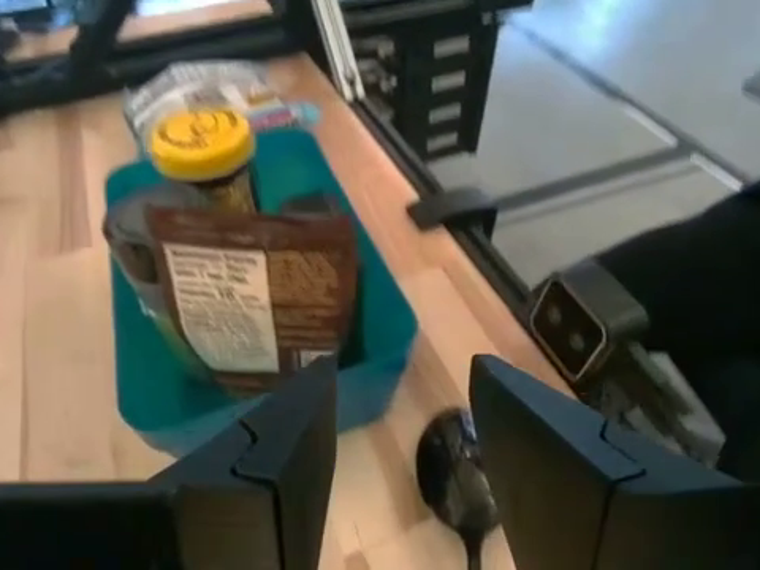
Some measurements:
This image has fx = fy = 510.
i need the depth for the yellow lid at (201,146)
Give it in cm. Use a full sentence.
From the lens, the yellow lid at (201,146) is about 23.5 centimetres away.
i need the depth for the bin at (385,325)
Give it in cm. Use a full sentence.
From the lens, the bin at (385,325) is about 23.7 centimetres away.
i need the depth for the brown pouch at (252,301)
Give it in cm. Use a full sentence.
From the lens, the brown pouch at (252,301) is about 20.5 centimetres away.
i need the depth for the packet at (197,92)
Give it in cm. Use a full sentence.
From the lens, the packet at (197,92) is about 39.6 centimetres away.
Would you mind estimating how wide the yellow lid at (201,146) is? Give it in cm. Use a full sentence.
Edge to edge, the yellow lid at (201,146) spans 4.8 centimetres.
